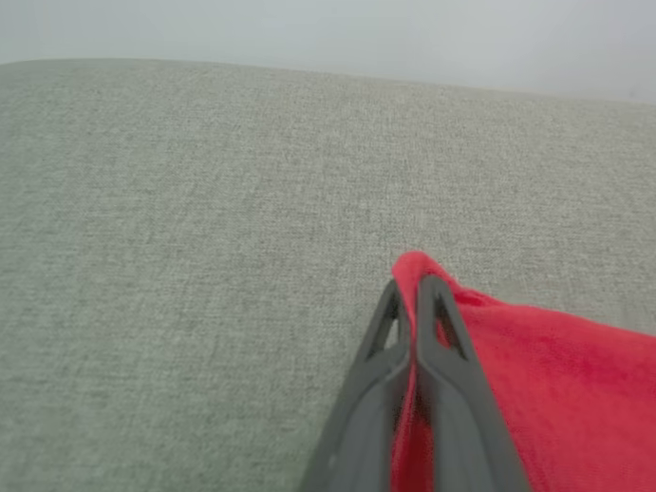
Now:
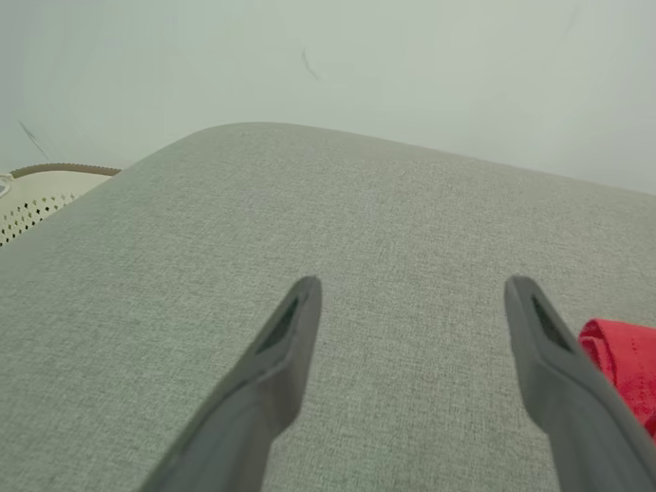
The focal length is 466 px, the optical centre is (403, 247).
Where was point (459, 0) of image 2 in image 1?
out of view
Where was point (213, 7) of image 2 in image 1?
out of view
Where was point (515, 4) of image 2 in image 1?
out of view
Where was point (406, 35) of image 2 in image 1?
out of view
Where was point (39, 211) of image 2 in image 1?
out of view
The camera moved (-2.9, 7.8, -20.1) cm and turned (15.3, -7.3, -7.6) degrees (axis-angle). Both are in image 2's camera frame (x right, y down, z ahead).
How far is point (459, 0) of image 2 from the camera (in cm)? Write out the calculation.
Match in image 1: out of view, so can't triangulate
Depth ≈ 52.8 cm
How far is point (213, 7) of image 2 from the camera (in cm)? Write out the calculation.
Match in image 1: out of view, so can't triangulate
Depth ≈ 56.8 cm
